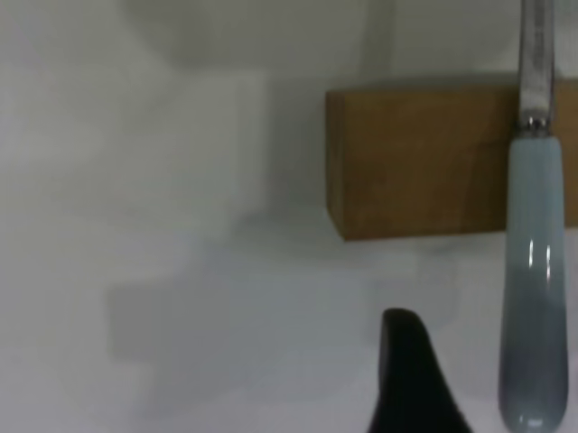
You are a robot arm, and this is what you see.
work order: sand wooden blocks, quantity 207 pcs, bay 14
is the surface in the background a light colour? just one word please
yes
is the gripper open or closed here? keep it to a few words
can't tell, only one finger shows
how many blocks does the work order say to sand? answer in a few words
207 pcs
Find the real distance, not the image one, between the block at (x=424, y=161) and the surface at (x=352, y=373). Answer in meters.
0.074 m.
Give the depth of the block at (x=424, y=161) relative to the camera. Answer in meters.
0.126 m.
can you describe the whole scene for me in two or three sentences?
a brown wooden block sits on a pale surface with soft shadows on it. a utensil with a grey-blue handle and a metal shaft lies across the block, with its far end out of view. a blurry black shape, probably a gripper finger, pokes in at the bottom.
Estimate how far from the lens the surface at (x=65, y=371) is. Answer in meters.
0.164 m.
